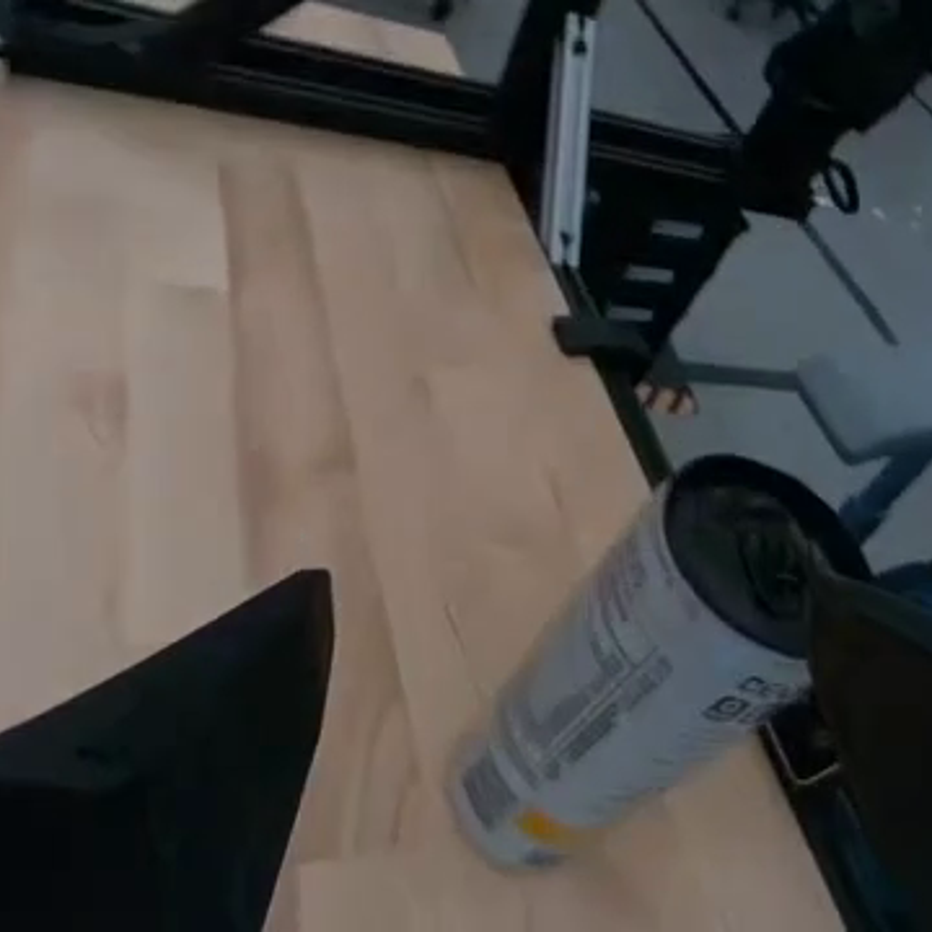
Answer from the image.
how far is the can in front of gripper along the direction its pointing
A rough figure will do. -> 7cm in the pointing direction.
On which side, left or right, of the fingers is the can? -> The answer is right.
How far should the fingers shift up or down, in the wrist frame, to be in line with the can? A rough figure will do. -> I'd say 5cm down.
